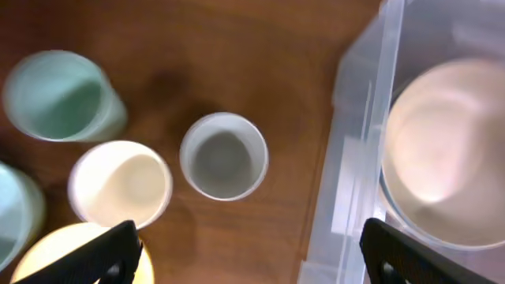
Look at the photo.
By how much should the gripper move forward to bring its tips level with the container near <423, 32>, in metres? The forward offset of the container near <423, 32> from the gripper's fingertips along the approach axis is 0.230 m.
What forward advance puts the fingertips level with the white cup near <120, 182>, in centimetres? Counting only the direction the gripper points, the white cup near <120, 182> is ahead of the jaw tips by 16.8 cm.
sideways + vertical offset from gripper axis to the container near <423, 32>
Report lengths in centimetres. Aligning the claw with the container near <423, 32> in gripper coordinates takes 18.5 cm to the right and 5.8 cm up.
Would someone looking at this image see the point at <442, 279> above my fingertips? No.
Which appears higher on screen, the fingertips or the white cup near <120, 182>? The white cup near <120, 182> is higher in the photo.
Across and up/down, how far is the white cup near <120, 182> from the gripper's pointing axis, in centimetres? The in-plane displacement from the gripper axis to the white cup near <120, 182> amounts to 15.0 cm to the left and 9.5 cm down.
